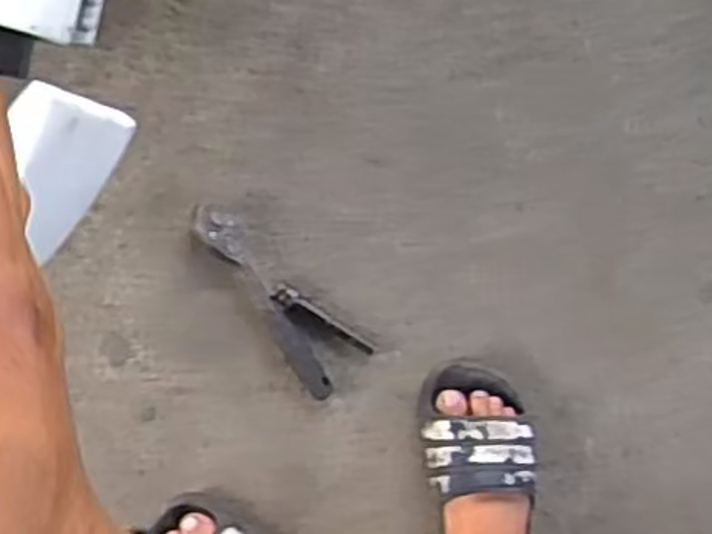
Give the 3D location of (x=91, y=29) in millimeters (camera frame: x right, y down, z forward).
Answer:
(-170, -152, 633)

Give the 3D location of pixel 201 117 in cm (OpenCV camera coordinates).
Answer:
(-16.4, -15.9, 104.2)

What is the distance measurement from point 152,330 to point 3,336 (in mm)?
865

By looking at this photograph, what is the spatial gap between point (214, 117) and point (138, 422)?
339mm

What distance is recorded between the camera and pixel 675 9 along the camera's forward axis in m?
1.075

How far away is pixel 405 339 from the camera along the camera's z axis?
1075 mm

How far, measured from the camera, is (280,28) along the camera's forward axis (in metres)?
1.036

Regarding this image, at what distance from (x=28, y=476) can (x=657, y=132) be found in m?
0.975

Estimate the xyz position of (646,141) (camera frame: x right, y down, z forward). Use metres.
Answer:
(0.322, -0.139, 1.069)

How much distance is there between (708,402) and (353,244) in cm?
45.1

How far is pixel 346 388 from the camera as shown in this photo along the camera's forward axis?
3.520ft

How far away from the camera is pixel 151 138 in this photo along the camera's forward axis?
1042 mm

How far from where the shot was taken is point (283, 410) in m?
1.071

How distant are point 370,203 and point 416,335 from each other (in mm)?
154

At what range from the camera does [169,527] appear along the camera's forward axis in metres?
1.038

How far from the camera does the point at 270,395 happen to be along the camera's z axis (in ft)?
3.506

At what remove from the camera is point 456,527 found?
102.8cm

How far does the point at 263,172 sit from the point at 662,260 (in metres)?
0.460
